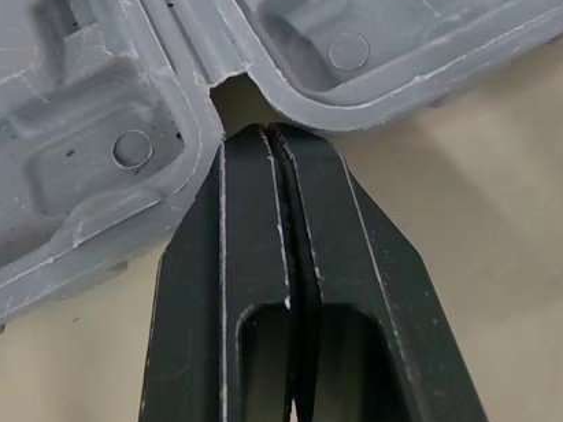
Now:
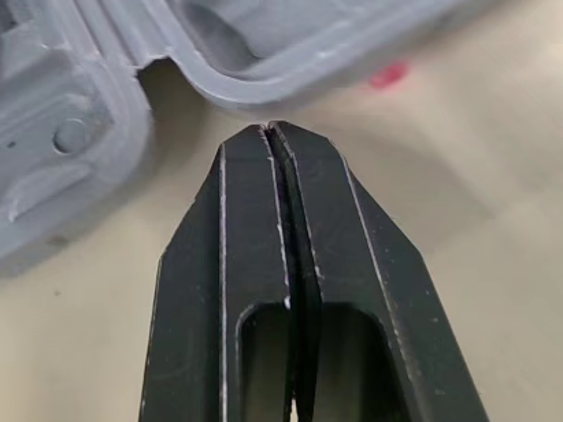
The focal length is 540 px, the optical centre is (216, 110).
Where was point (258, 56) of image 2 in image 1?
[337, 73]
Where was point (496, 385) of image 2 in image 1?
out of view
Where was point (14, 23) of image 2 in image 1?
[76, 25]
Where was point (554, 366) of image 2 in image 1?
out of view
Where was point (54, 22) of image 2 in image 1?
[118, 25]
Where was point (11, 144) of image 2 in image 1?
[70, 153]
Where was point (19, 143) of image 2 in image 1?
[78, 152]
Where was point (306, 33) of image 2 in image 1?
[395, 46]
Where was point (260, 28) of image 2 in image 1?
[344, 38]
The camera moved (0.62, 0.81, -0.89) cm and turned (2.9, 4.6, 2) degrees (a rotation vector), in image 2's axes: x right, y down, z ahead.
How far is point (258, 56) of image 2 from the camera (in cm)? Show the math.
Match in image 1: (337, 73)
Lens distortion: small
Without the rotation = (337, 73) rotated by (-2.9, -4.6, -2) degrees = (291, 97)
Parallax in y = 97 - 56 = 41 px
Pixels from centre = 97 - 110 = -13 px
Depth = (focal length · move down - pixels from centre · move ahead) / parallax = (540 · 0.81 - (-13) · (-0.89)) / 41 = (437.4 - 11.57) / 41 = 425.83 / 41 = 10.4 cm
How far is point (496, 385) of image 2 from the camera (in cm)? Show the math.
Match in image 1: out of view, so can't triangulate
Depth ≈ 9.4 cm
